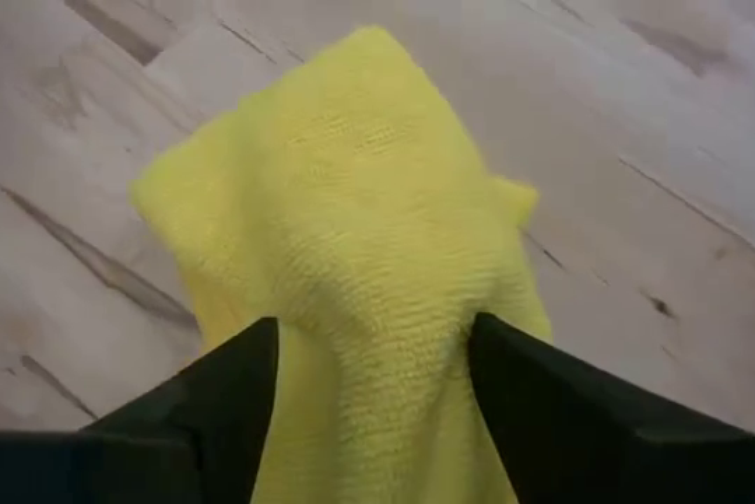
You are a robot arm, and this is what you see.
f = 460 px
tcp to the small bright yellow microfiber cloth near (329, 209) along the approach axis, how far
0.025m
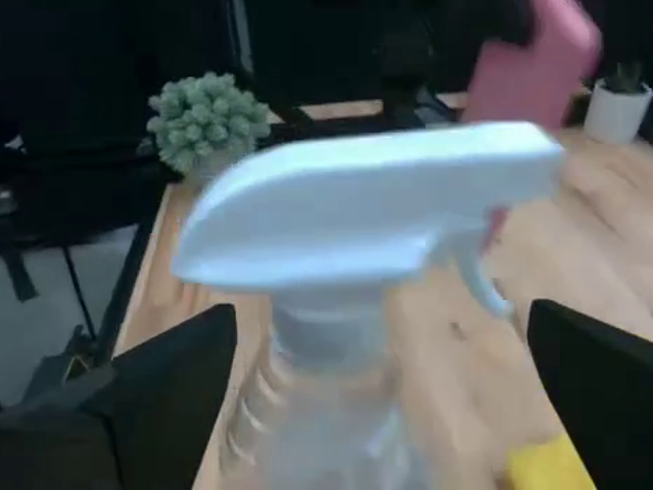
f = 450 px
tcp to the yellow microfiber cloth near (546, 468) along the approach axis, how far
0.122m
